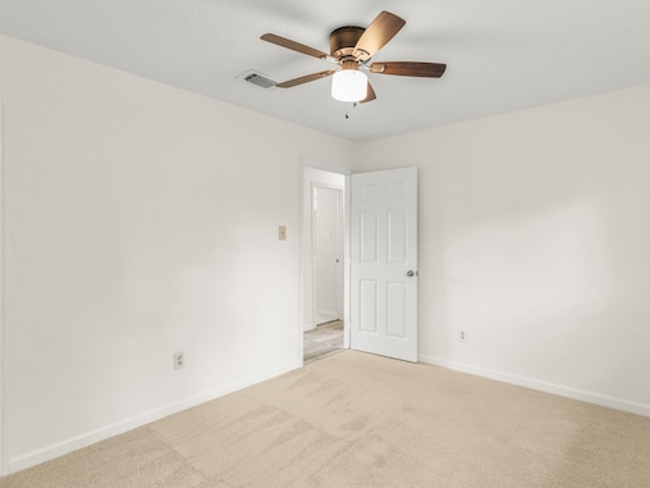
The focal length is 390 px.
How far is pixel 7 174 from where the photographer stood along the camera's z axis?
224 cm

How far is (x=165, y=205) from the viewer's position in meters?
2.96

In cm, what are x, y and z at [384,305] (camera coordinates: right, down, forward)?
(67, 68, 443)

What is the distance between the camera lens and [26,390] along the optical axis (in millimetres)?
2325

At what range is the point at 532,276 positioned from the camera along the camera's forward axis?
3500mm

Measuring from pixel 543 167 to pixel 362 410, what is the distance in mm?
2557

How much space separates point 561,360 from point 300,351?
2.36 meters

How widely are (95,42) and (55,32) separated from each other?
0.19 m

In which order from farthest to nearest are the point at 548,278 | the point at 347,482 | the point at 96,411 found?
the point at 548,278 → the point at 96,411 → the point at 347,482

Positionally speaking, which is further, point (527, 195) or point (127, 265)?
point (527, 195)

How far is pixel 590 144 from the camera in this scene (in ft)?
10.4

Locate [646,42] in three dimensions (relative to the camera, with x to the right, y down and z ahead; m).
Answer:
(1.89, -1.18, 2.30)

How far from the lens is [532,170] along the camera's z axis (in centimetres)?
349

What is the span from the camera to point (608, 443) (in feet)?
8.49

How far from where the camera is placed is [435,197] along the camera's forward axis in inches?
162

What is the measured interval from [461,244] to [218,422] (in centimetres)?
271

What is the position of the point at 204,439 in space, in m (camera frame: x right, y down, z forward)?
(-0.80, 1.29, 2.63)

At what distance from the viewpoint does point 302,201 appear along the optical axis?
13.2 ft

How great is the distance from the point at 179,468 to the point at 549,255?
3217 mm

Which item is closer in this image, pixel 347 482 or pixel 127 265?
pixel 347 482

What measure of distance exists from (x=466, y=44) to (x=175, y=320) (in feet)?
8.98

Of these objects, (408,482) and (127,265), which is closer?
(408,482)

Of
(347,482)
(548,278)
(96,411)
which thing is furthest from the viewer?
(548,278)
